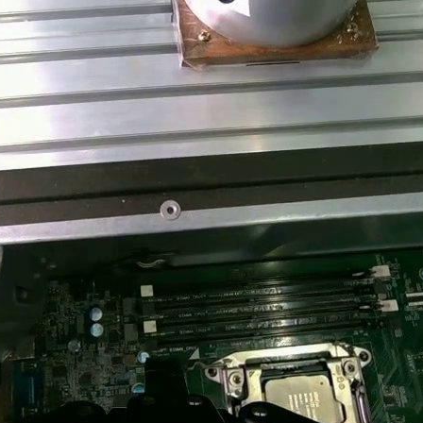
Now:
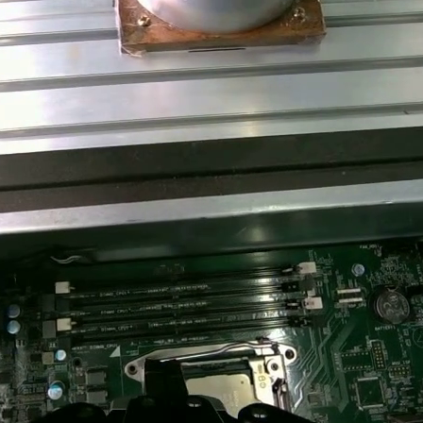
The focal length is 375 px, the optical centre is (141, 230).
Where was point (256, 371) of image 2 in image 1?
[334, 372]
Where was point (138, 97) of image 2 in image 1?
[199, 108]
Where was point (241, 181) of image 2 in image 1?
[415, 180]
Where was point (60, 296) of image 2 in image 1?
[140, 300]
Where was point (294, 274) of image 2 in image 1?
[365, 277]
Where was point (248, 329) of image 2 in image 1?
[323, 331]
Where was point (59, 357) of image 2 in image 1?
[142, 359]
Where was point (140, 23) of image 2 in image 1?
[200, 38]
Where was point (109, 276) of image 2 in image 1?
[186, 280]
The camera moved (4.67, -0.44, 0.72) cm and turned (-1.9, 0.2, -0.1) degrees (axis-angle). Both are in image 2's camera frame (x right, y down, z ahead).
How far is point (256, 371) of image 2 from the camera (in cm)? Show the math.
Same point in image 1: (334, 372)
Lens distortion: small
Corrected for the turn = (334, 372) rotated by (1.9, -0.2, 0.1) degrees = (330, 358)
Disparity in x = 330 - 256 = 74 px
Pixels from centre = 330 - 141 = 189 px
Depth = (focal length × move right - pixels from centre × move ahead) / disparity = (375 × 4.67 - 189 × 0.72) / 74 = (1751.25 - 136.08) / 74 = 1615.17 / 74 = 21.8 cm
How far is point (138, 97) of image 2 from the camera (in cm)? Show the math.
Same point in image 1: (199, 108)
Lens distortion: small
Corrected for the turn = (199, 108) rotated by (1.9, -0.2, 0.1) degrees = (199, 94)
Disparity in x = 199 - 138 = 61 px
Pixels from centre = 199 - 141 = 58 px
Depth = (focal length × move right - pixels from centre × move ahead) / disparity = (375 × 4.67 - 58 × 0.72) / 61 = (1751.25 - 41.76) / 61 = 1709.49 / 61 = 28.0 cm
